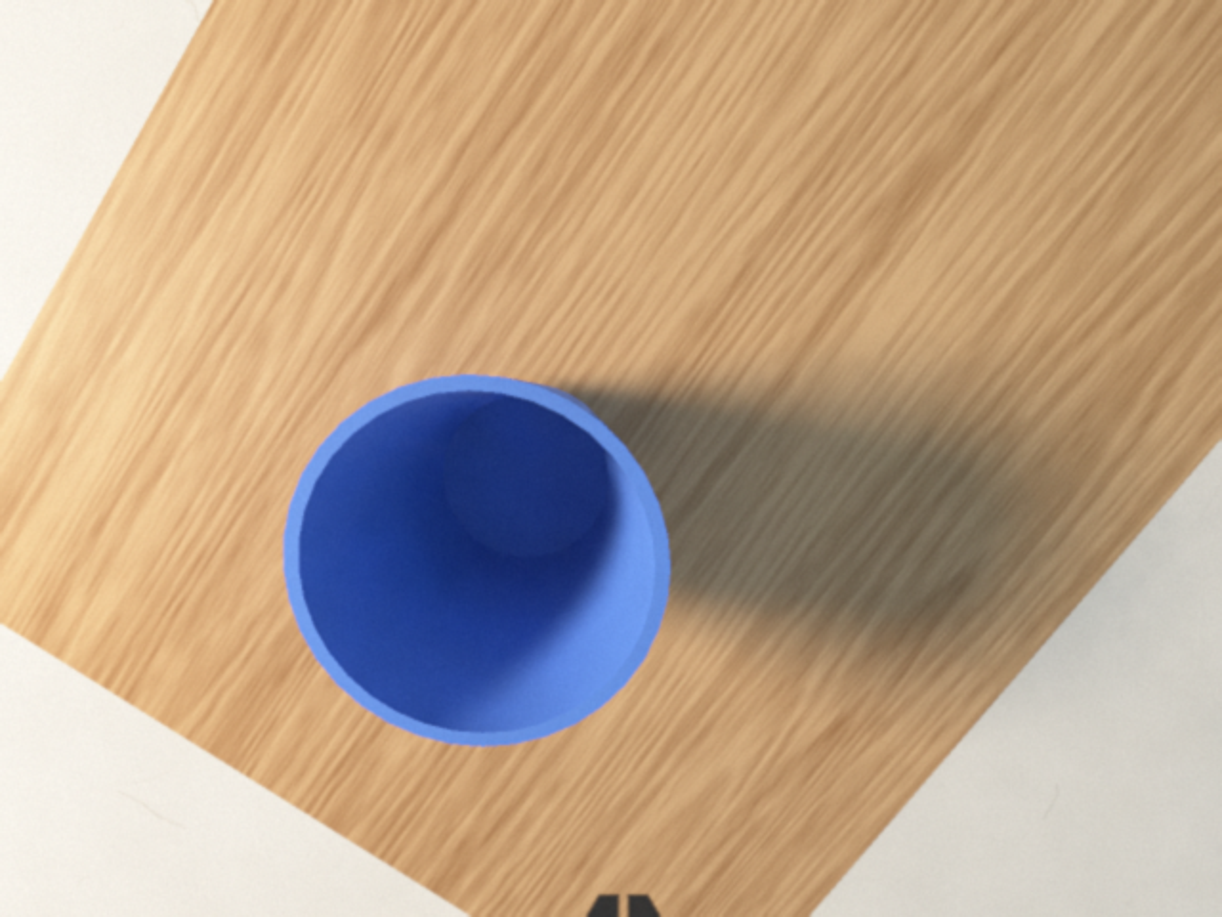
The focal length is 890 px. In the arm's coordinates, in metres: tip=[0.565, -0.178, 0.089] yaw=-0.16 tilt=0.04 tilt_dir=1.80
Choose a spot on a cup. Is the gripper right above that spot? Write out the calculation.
Cup: at (476, 560)
Going straight down, the gripper lands at: (628, 574)
Gap right in the picture: about -0.043 m
Gap up in the picture: about 0.009 m
Picture right, in the arm's axes = (cos(yaw), sin(yaw)) = (cos(-0.16), sin(-0.16)) = (0.987, -0.159)
Picture up, in the arm's axes = (-sin(yaw), cos(yaw)) = (0.159, 0.987)
Move = gap right * picture right + gap up * picture up = -0.043 * (0.987, -0.159) + 0.009 * (0.159, 0.987) = (-0.041, 0.016) m
New position = tip + move = (0.565, -0.178) + (-0.041, 0.016) = (0.524, -0.162) m
Distance to move = sqrt((-0.041)^2 + 0.016^2) = 0.044 m
Lined up (within 0.02 m)? 0.044 >= 0.02, so no
